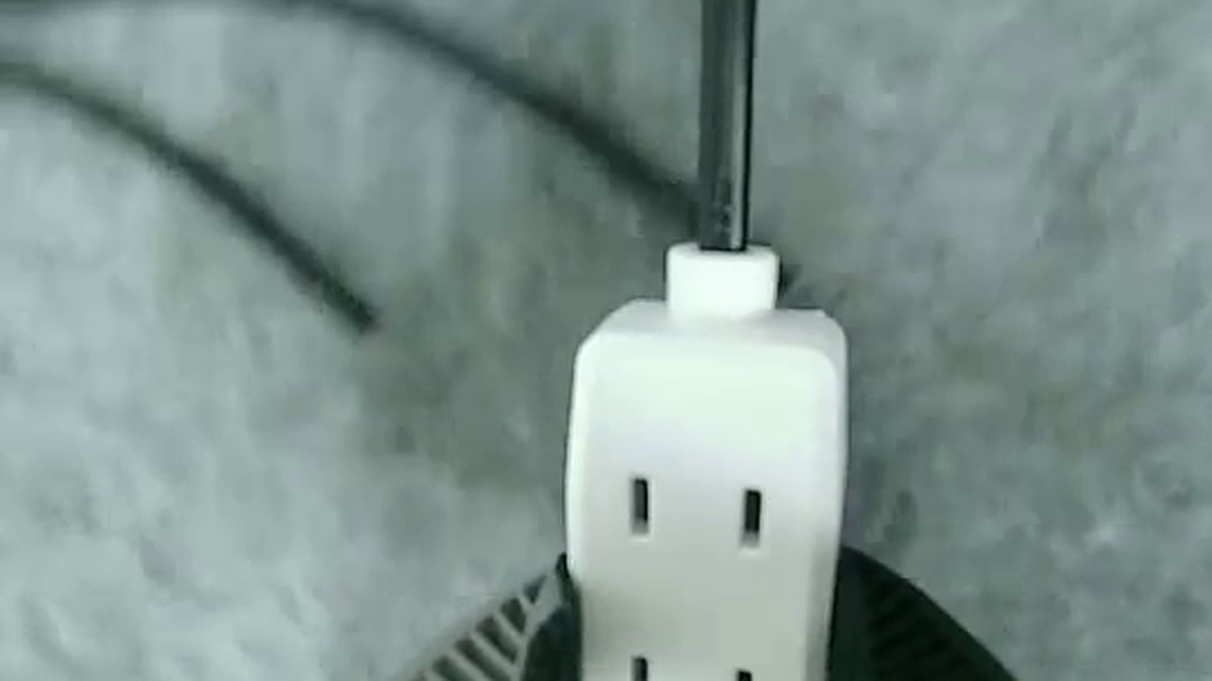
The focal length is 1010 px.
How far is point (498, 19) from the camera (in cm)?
12.8
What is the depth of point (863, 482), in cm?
13.1
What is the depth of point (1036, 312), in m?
0.12
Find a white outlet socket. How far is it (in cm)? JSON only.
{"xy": [704, 420], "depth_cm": 10.5}
